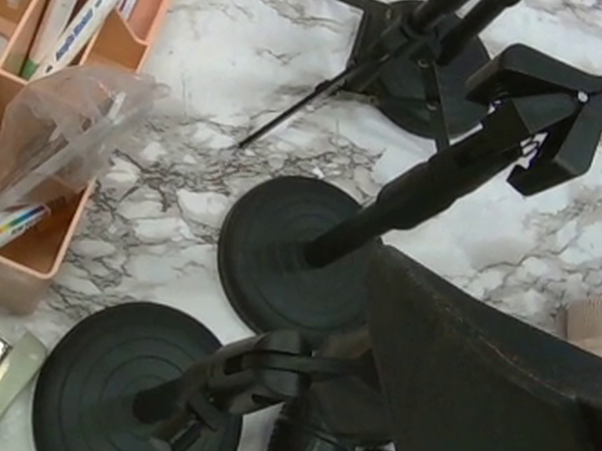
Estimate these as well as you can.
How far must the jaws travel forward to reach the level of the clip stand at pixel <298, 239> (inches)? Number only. 6.4
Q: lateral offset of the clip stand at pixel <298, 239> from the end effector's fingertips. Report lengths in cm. 6.5 right
